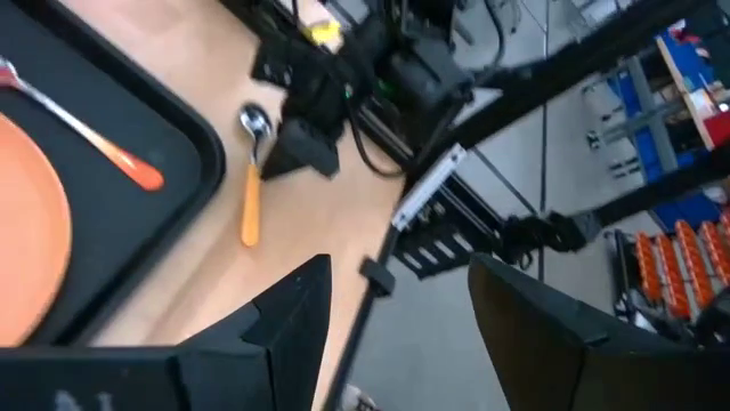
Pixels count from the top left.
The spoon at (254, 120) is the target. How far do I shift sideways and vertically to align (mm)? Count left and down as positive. [152, -3]
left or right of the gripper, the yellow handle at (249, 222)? left
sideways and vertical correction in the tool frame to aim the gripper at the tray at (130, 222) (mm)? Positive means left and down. [226, 68]
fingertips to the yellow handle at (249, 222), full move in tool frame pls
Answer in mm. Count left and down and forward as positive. [140, 94, 275]
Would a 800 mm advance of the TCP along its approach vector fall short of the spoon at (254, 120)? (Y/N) N
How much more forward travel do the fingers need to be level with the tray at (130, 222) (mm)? 210
